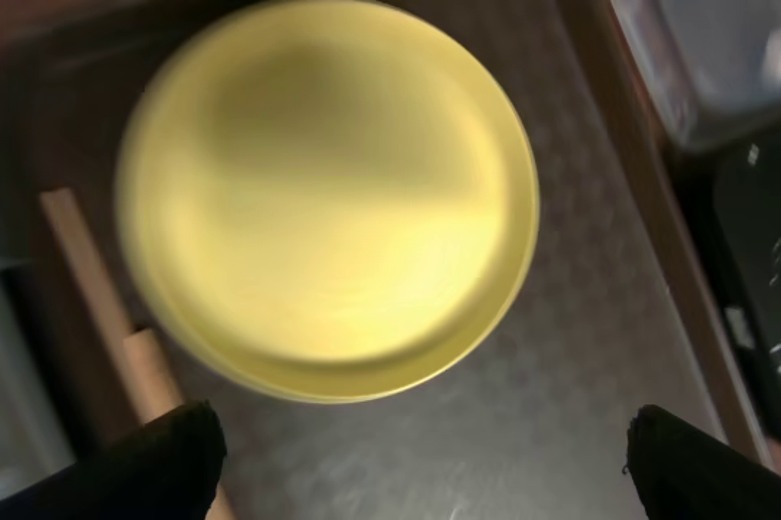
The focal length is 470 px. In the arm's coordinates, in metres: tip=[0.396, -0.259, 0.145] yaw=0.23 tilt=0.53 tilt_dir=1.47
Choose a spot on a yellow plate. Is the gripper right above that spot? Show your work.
Yellow plate: at (327, 185)
Where the gripper would land: (369, 339)
Error right in the picture ≈ -0.022 m
Error up in the picture ≈ 0.076 m
Picture right, in the arm's axes = (cos(yaw), sin(yaw)) = (cos(0.23), sin(0.23)) = (0.974, 0.228)
Picture up, in the arm's axes = (-sin(yaw), cos(yaw)) = (-0.228, 0.974)
Move = error right × picture right + error up × picture up = -0.022 × (0.974, 0.228) + 0.076 × (-0.228, 0.974) = (-0.039, 0.069) m
Target = tip + move = (0.396, -0.259) + (-0.039, 0.069) = (0.357, -0.190) m
Distance to move = √((-0.039)² + 0.069²) = 0.079 m
Lined up (within 0.02 m)? 0.079 ≥ 0.02, so no
